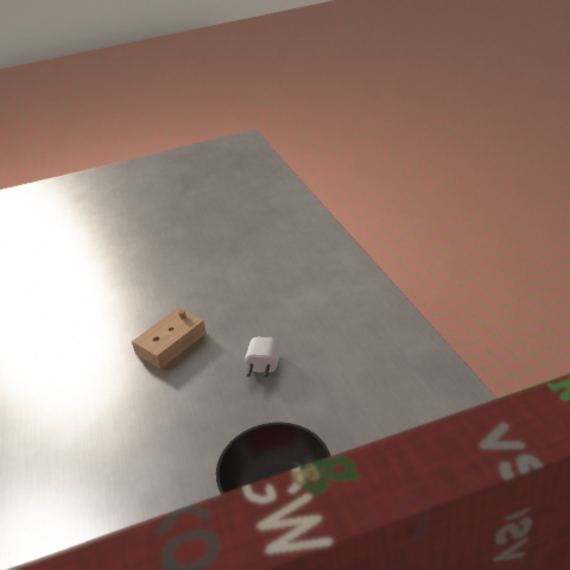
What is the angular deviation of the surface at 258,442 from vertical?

~36 degrees.

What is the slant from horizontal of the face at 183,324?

~1 degree.

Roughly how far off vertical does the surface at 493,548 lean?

~0 degrees.

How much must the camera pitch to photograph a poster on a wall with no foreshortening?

~36 degrees.

